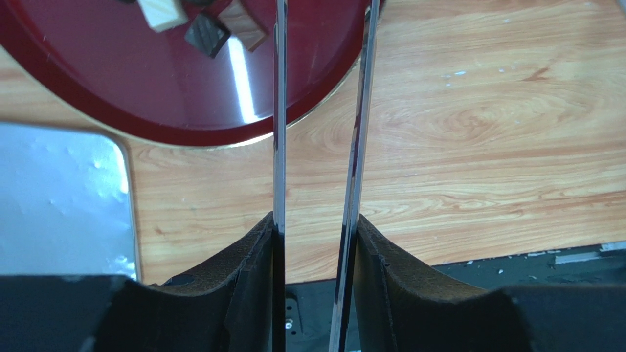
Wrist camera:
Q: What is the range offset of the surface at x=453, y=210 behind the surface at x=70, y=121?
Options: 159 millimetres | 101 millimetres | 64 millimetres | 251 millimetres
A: 64 millimetres
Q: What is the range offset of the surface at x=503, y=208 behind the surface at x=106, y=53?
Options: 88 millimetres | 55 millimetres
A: 88 millimetres
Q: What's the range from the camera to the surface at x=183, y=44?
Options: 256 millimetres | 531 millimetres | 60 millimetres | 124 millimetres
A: 256 millimetres
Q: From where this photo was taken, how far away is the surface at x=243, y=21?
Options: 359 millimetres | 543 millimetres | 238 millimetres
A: 238 millimetres
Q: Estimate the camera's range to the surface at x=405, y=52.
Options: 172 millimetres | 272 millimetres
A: 272 millimetres
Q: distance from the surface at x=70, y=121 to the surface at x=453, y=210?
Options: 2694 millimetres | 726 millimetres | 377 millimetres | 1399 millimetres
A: 377 millimetres
